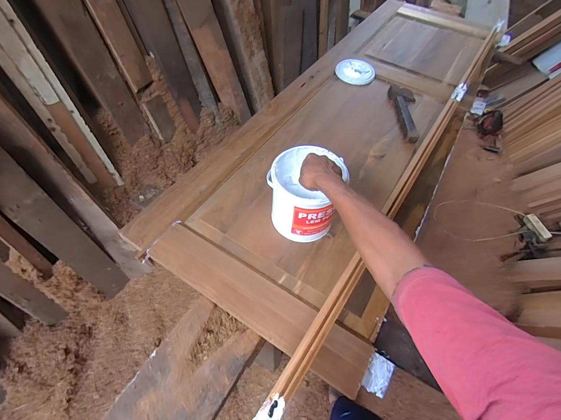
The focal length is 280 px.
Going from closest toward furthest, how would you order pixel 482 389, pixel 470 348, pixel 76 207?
pixel 482 389 → pixel 470 348 → pixel 76 207

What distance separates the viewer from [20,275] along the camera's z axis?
36.93 inches

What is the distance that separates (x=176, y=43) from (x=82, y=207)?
2.341ft

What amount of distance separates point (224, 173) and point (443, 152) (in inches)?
30.56

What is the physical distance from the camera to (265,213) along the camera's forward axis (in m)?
0.809

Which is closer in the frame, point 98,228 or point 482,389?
point 482,389

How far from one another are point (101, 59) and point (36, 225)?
0.574m

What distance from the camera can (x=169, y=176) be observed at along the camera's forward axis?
1.212 metres

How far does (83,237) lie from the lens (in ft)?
3.319

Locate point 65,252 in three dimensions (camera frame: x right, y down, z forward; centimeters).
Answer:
(-76.6, 15.0, 99.3)

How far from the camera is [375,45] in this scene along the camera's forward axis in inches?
53.55

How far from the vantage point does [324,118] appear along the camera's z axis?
1.040 metres

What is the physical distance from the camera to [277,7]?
4.396 ft

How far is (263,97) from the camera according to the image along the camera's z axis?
56.58 inches

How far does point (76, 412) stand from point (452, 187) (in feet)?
7.020

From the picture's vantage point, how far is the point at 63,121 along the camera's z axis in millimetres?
887

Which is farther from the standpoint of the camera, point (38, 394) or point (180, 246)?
point (38, 394)

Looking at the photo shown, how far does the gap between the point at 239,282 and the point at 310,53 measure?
53.71 inches

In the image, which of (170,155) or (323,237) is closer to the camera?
(323,237)

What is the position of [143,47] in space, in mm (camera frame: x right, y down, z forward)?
(-501, -597, 1024)

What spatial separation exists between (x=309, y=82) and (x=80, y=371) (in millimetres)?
1477

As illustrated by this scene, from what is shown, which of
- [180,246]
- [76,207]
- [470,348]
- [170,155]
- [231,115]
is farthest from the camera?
[231,115]

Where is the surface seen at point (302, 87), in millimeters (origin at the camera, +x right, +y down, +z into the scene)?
(91, -506, 1148)
